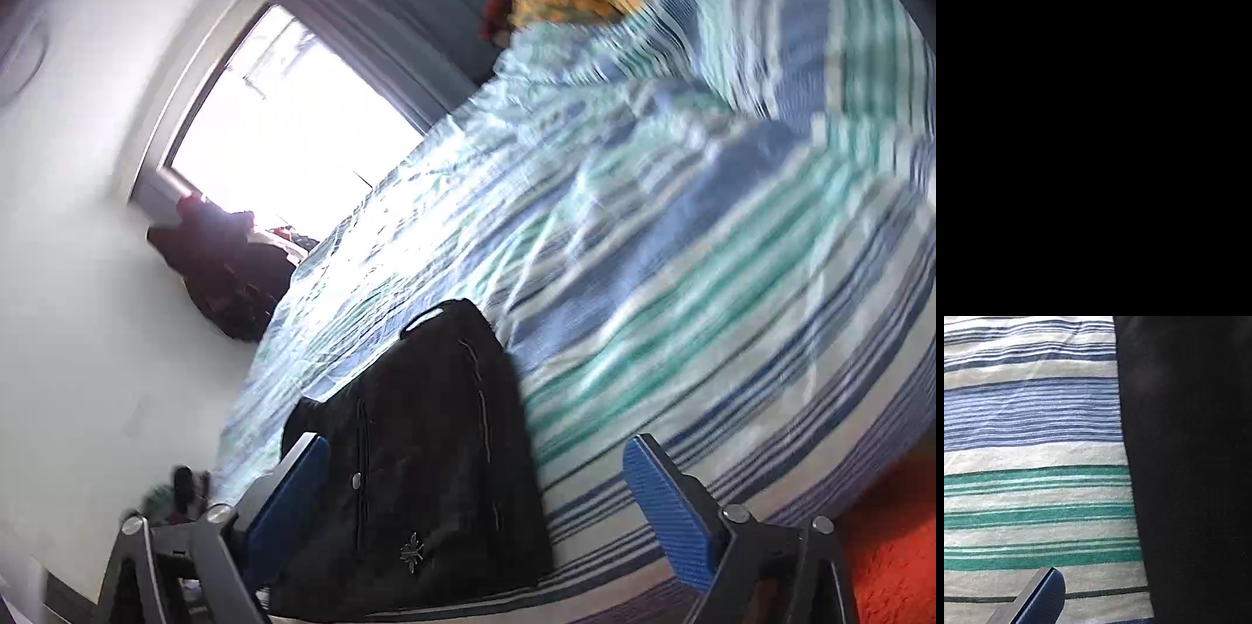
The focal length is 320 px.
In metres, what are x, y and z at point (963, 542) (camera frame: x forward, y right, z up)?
(0.152, -0.071, -0.035)

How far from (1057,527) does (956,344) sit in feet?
0.585

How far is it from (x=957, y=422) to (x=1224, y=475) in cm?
16.3

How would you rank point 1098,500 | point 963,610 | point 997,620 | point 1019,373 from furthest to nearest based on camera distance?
point 1019,373, point 1098,500, point 963,610, point 997,620

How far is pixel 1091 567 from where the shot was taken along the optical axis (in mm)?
148

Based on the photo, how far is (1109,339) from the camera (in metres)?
0.233

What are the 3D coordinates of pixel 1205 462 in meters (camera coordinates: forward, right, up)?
(0.145, 0.050, 0.004)

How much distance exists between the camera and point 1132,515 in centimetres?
16.2

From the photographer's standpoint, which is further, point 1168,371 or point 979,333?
point 979,333

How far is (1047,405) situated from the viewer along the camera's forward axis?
0.198 meters

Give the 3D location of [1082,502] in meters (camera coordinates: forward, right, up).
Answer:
(0.165, -0.008, -0.017)

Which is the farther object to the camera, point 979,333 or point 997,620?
point 979,333

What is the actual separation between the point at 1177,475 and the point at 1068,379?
0.106 m

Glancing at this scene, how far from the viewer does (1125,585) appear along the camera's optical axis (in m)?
0.144

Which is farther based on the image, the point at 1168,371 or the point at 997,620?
the point at 1168,371

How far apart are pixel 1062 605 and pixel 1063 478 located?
72mm

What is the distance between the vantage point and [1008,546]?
15.2 cm

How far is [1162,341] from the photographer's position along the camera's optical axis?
6.76 inches

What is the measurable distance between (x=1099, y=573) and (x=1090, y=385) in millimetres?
119

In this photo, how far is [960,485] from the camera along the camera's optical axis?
0.554 feet

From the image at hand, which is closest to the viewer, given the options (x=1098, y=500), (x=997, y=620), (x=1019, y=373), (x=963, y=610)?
(x=997, y=620)

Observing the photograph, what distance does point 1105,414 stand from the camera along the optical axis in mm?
195
